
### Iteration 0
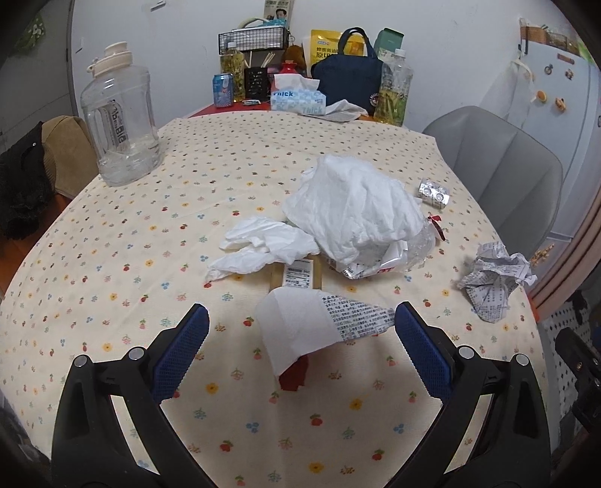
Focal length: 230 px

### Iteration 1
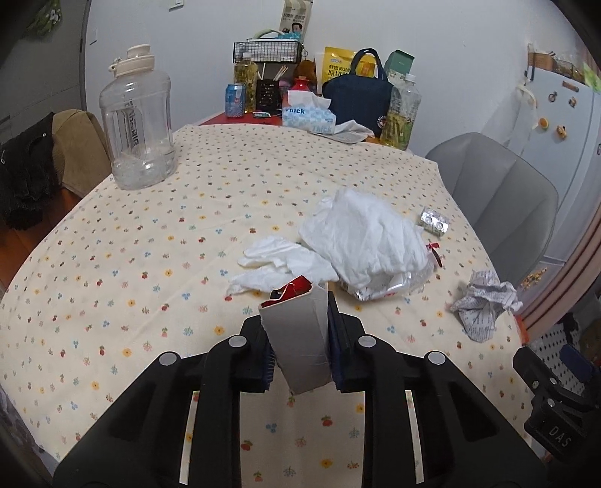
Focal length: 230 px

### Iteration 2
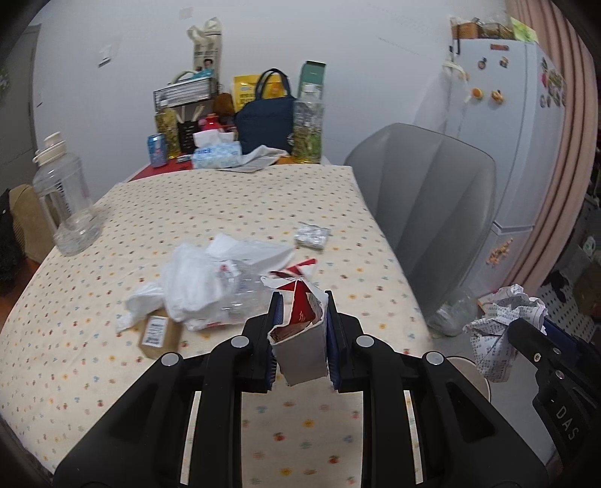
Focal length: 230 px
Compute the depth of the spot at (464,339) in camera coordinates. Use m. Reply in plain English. Roughly 0.916 m.
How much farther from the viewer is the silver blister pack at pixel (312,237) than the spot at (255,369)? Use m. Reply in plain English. Roughly 0.249 m.
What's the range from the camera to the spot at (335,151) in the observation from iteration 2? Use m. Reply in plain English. It's 1.059 m away.
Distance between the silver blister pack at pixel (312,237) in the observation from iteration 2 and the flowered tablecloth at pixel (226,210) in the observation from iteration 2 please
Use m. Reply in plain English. I'd say 0.186 m.
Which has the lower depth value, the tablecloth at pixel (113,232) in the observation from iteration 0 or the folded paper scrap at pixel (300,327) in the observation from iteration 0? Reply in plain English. Looks like the folded paper scrap.
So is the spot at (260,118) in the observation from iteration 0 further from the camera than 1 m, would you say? no
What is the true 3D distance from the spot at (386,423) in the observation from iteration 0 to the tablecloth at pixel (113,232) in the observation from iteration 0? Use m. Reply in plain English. Estimated: 0.309 m.
